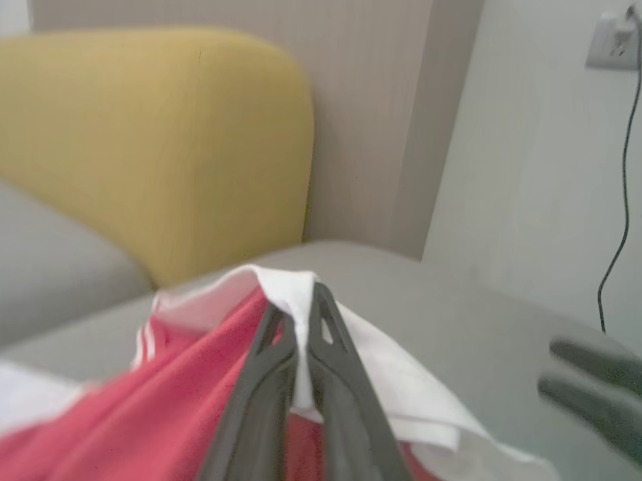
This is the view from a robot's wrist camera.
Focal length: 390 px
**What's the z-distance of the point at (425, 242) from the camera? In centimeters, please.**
97.9 centimeters

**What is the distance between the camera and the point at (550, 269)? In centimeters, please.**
83.4 centimeters

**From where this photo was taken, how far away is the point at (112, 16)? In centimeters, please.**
108.8 centimeters

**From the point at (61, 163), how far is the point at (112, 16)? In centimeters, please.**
59.5 centimeters

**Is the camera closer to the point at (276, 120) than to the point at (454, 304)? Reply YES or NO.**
NO

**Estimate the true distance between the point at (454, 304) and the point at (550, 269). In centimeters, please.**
48.9 centimeters

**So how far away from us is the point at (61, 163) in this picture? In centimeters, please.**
75.4 centimeters

